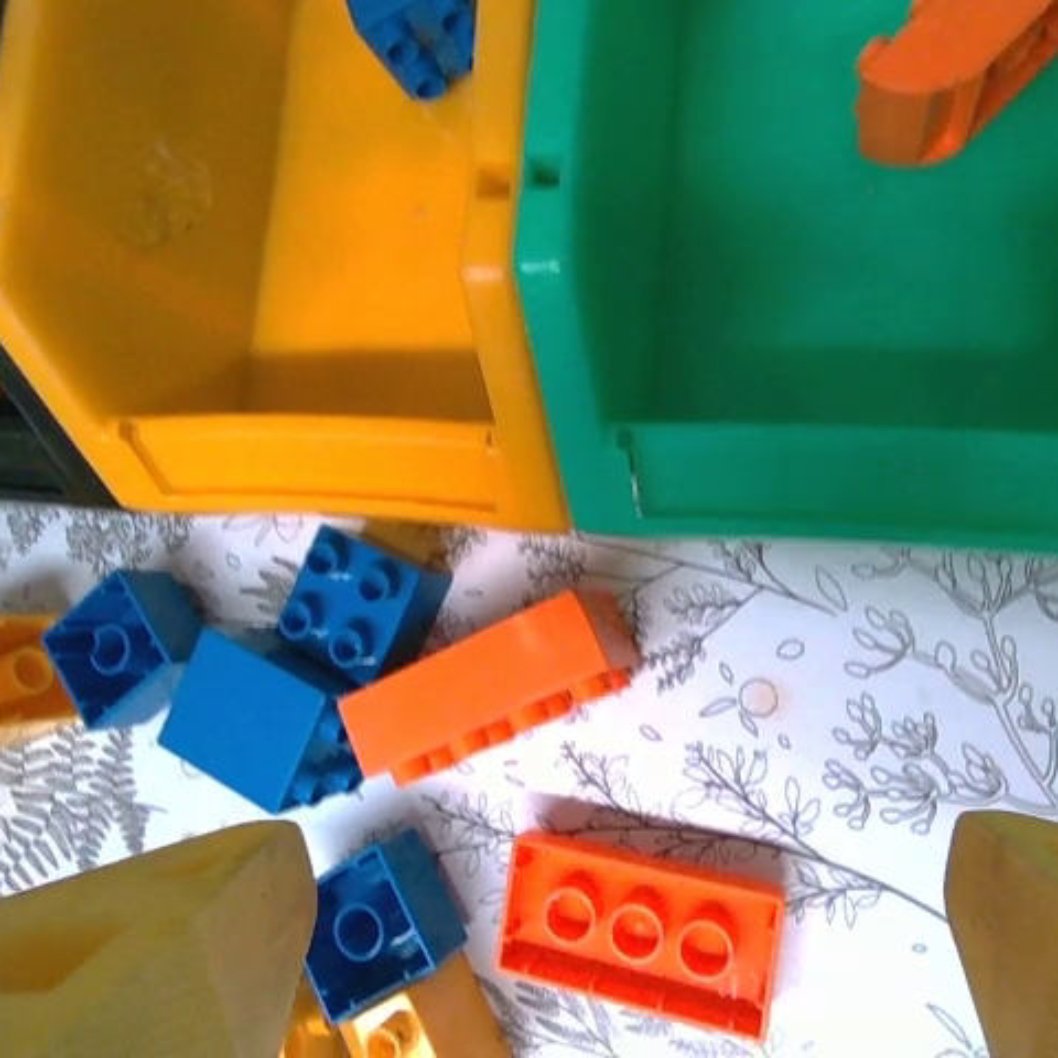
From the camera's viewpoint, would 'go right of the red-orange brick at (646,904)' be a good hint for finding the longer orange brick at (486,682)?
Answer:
no
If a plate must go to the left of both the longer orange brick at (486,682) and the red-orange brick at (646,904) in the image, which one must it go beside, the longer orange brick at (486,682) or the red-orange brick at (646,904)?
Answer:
the longer orange brick
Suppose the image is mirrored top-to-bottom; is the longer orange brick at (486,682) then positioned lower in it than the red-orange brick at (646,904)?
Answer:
yes
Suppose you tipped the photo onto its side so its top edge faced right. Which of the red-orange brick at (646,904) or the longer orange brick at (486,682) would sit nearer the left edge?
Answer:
the red-orange brick
